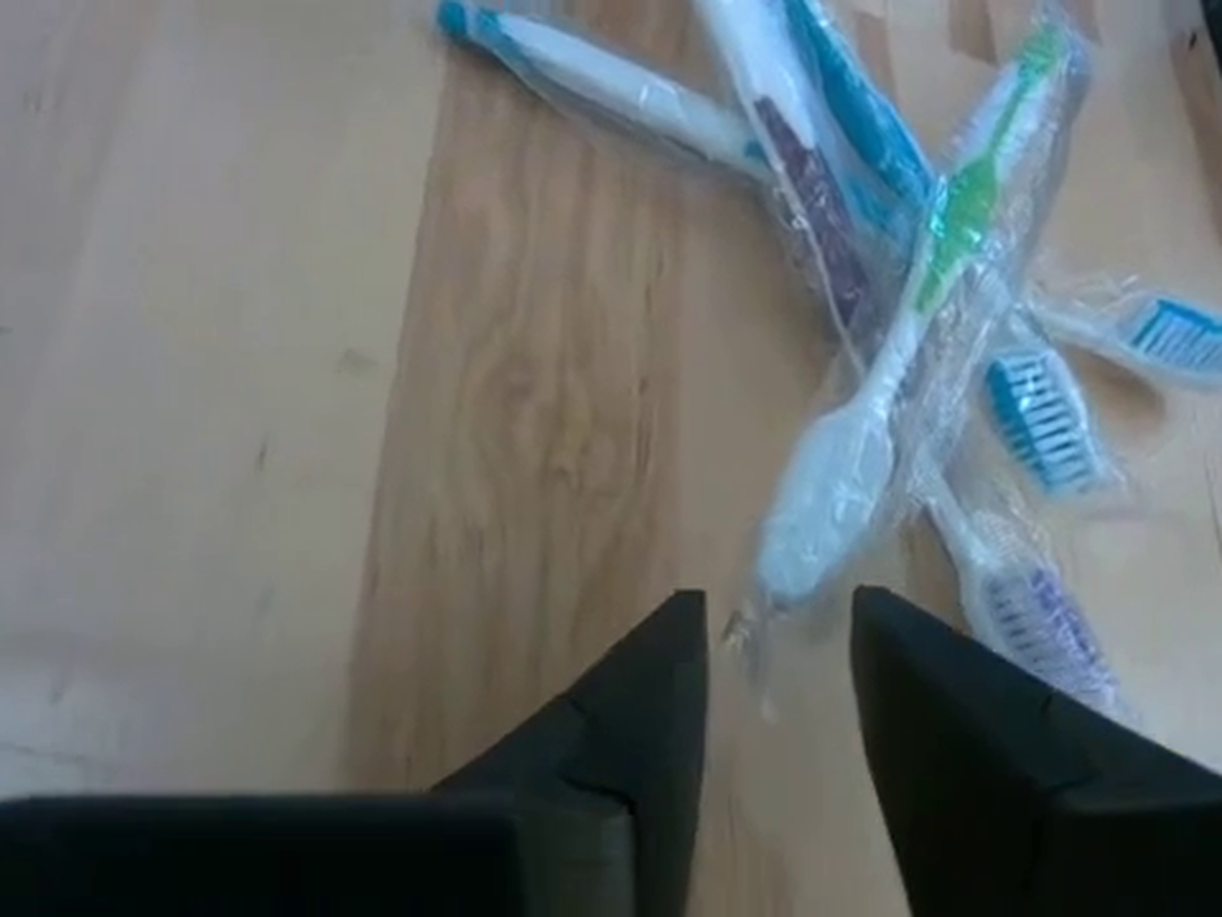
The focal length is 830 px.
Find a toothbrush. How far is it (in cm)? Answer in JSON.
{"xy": [1179, 345], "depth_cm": 17.9}
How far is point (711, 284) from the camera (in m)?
0.155
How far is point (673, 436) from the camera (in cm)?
14.1
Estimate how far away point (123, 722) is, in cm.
9.8
